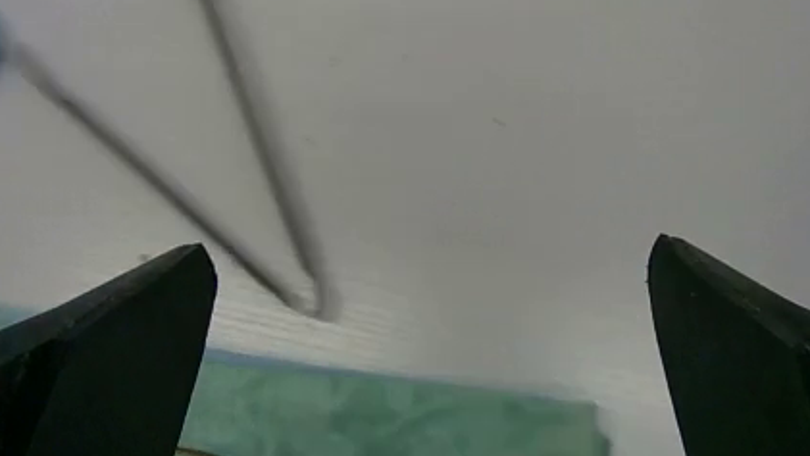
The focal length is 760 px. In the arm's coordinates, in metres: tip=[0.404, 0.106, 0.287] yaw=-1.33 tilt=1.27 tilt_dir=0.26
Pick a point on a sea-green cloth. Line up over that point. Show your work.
Sea-green cloth: pixel (472, 433)
Where the gripper would land: (495, 388)
Error right in the image ≈ -0.012 m
Error up in the image ≈ -0.022 m
Image right, in the arm's axes = (cos(yaw), sin(yaw)) = (cos(-1.33), sin(-1.33)) = (0.238, -0.971)
Image up, in the arm's axes = (-sin(yaw), cos(yaw)) = (0.971, 0.238)
Move = error right × image right + error up × image up = -0.012 × (0.238, -0.971) + (-0.022) × (0.971, 0.238) = (-0.024, 0.006) m
Target = tip + move = (0.404, 0.106) + (-0.024, 0.006) = (0.380, 0.112) m
Distance to move = √((-0.024)² + 0.006²) = 0.025 m
Lined up already (within 0.02 m)? 0.025 ≥ 0.02, so no
